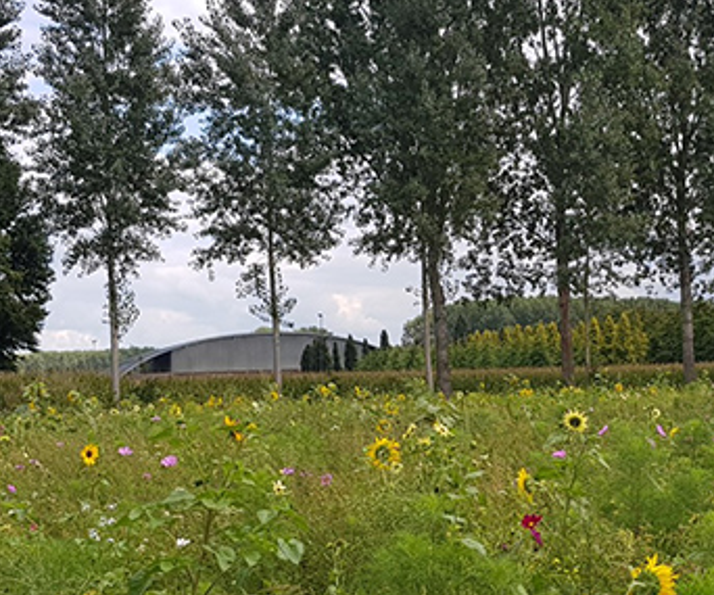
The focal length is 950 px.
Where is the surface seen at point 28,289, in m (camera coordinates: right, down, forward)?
(-10.96, -0.25, 32.53)

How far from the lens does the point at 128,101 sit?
26353mm

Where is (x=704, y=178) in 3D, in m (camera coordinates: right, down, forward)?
(8.68, -2.97, 23.56)

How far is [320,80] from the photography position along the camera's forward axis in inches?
955

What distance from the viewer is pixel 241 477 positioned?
272cm

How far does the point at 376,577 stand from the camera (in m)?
2.53

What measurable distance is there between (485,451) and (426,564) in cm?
240

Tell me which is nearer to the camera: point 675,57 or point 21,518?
point 21,518

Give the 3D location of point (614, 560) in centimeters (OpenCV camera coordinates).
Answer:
(74, 76, 268)

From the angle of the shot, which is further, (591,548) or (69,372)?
(69,372)

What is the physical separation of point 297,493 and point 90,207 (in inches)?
914

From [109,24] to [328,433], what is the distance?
22.8 m

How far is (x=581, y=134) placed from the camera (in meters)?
22.0

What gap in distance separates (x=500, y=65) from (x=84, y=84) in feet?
34.4

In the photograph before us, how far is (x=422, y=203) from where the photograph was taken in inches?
911

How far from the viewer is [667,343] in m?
46.5

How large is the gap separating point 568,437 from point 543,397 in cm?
499

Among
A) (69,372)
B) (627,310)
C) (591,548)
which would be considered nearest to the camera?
(591,548)

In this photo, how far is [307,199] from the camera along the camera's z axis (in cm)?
2543

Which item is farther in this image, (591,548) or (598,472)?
(598,472)

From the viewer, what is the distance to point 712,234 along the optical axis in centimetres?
2431

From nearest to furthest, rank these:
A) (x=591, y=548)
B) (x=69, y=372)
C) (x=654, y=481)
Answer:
(x=591, y=548), (x=654, y=481), (x=69, y=372)

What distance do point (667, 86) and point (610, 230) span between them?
4435 mm
